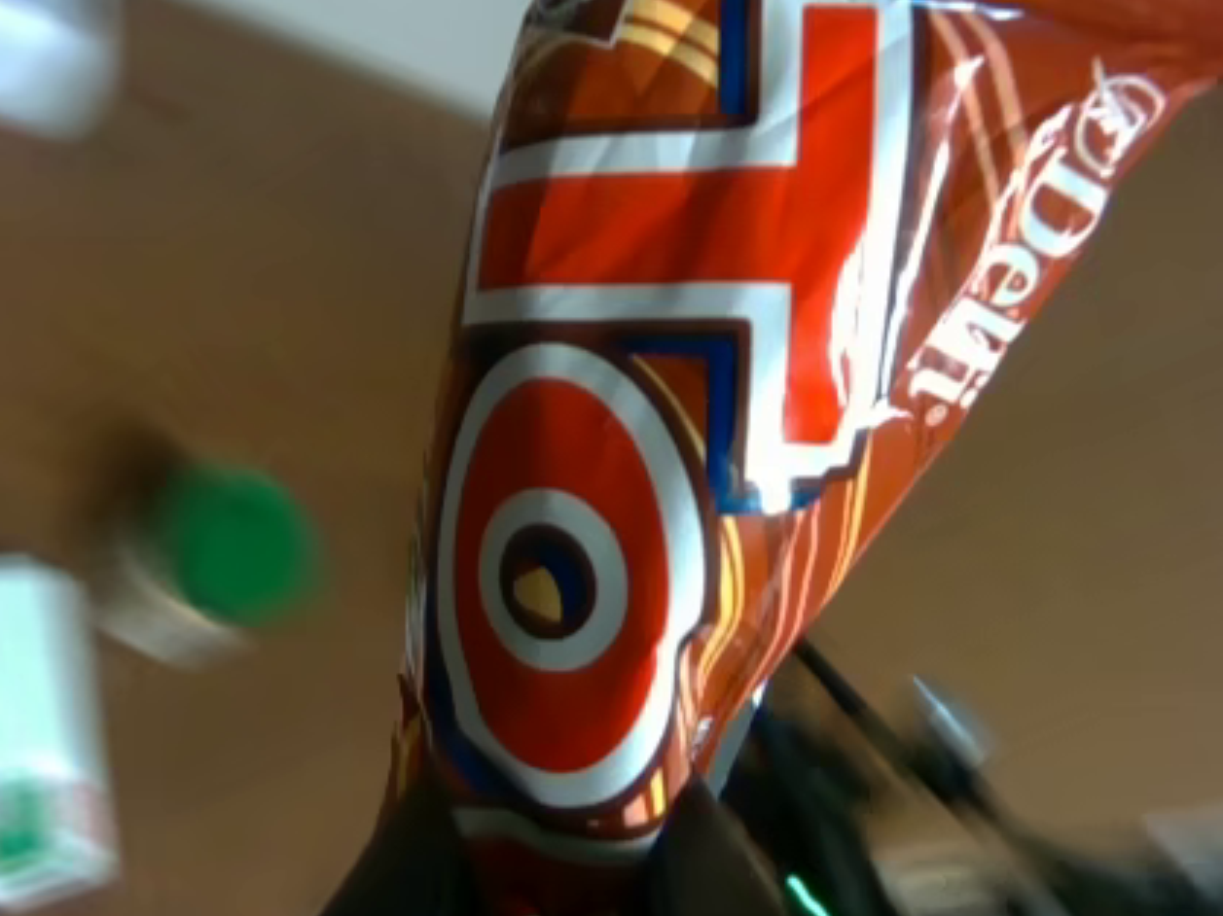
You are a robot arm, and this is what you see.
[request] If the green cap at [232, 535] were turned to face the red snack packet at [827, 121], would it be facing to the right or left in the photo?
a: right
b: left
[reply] a
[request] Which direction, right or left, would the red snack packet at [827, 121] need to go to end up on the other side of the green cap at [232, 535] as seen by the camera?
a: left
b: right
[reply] a
